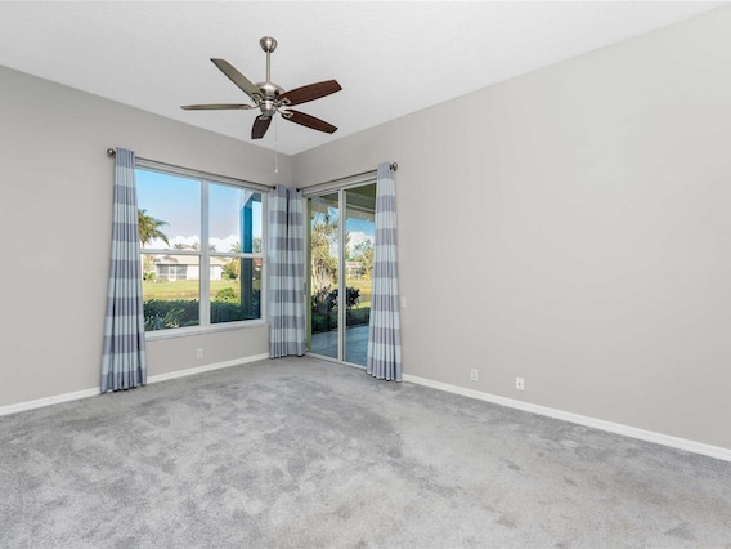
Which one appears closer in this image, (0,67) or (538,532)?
(538,532)

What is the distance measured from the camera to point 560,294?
3.18 metres

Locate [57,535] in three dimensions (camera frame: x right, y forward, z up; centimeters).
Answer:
(-151, 180, -127)

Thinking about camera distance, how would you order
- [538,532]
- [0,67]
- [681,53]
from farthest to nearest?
[0,67] > [681,53] > [538,532]

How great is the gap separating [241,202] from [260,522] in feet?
14.1

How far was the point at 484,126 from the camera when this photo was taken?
363 cm

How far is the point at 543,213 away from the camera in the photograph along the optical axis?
10.7ft

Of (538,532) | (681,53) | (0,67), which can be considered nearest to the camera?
(538,532)

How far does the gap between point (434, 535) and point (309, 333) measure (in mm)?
4067

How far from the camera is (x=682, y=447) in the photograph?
2606 mm

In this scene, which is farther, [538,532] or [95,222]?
[95,222]

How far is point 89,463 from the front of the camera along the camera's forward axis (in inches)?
97.6

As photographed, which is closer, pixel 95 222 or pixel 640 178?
pixel 640 178

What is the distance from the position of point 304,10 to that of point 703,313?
11.6ft

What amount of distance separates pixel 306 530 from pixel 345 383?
2370 millimetres

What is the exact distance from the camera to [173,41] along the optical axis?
116 inches

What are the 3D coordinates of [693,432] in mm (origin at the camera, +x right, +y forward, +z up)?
(2374, 2586, -1141)

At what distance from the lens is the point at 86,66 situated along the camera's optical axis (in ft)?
10.8

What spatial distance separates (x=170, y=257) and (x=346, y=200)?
2393mm

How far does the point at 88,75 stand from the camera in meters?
3.45

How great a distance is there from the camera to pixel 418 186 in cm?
416

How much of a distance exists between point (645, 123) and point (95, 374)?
556 centimetres

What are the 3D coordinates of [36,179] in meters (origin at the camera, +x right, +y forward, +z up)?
(-3.12, 3.50, 0.90)
